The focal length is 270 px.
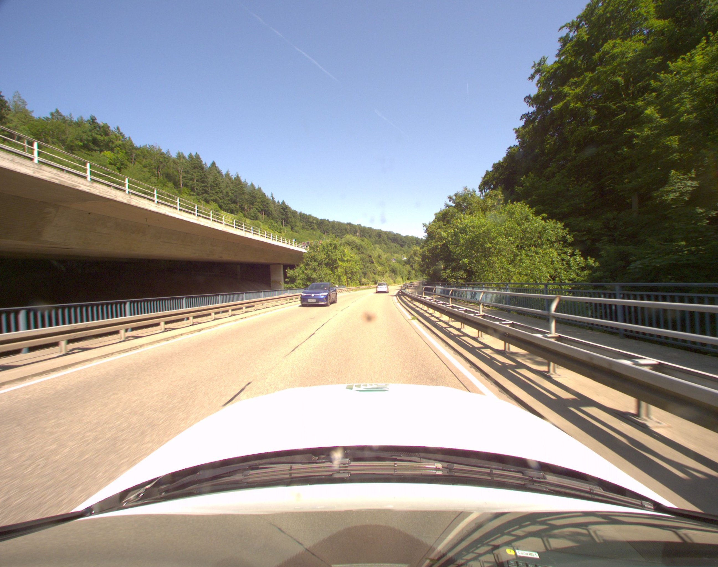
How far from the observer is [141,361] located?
207 inches

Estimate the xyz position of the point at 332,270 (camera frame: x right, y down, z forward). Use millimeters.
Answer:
(-5253, -1786, 44426)

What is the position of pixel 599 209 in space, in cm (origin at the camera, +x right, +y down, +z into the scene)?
(3158, -957, 3604)

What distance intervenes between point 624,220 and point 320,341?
119 ft

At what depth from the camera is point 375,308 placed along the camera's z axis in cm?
1544

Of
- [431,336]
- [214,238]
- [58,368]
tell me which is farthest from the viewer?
[214,238]

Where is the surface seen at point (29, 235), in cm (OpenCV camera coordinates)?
(-1971, -271, 1582)

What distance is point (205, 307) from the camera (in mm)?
10079

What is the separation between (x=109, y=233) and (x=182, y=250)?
8.81m

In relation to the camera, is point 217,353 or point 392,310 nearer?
point 217,353

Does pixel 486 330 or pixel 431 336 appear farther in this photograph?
pixel 431 336

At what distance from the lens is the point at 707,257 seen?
709cm

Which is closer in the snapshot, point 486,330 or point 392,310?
point 486,330

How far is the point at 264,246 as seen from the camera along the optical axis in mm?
47114

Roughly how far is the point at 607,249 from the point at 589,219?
12.2m

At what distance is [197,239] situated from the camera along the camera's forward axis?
30739 millimetres

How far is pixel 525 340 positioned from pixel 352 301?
1693 cm

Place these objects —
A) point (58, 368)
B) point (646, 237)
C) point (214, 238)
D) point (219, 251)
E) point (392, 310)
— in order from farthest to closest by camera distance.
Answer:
point (219, 251) → point (214, 238) → point (392, 310) → point (646, 237) → point (58, 368)

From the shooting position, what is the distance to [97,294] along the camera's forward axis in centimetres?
3815

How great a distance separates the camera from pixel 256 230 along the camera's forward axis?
37.7 meters

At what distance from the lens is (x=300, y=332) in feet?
27.2

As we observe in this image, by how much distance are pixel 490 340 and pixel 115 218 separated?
26594 millimetres

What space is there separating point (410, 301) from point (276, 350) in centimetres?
1389
